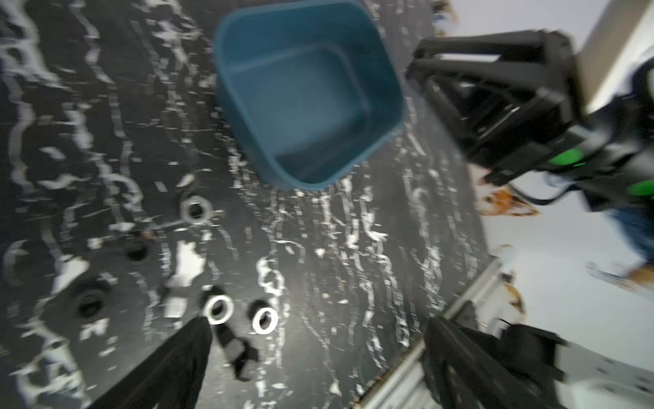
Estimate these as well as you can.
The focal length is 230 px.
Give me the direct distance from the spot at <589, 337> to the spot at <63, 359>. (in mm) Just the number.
851
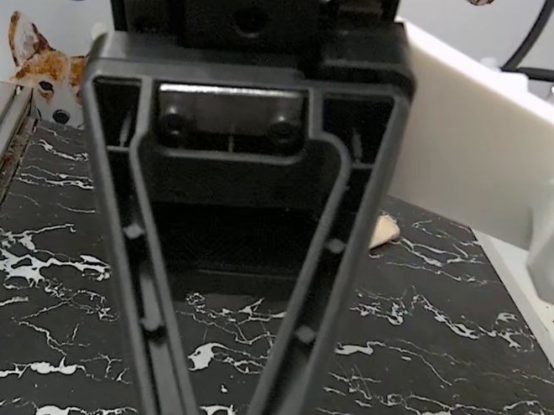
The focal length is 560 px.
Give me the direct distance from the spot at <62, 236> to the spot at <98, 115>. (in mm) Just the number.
391
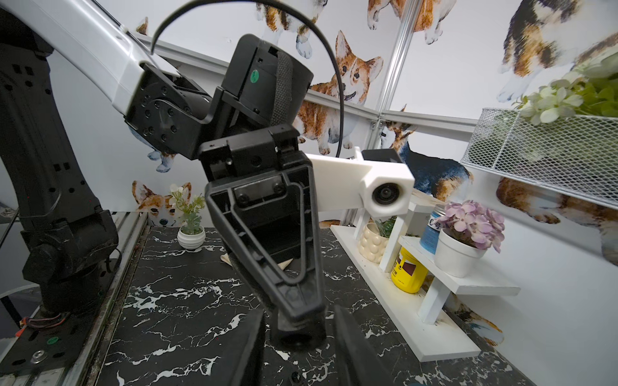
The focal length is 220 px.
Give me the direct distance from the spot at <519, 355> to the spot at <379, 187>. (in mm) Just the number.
574
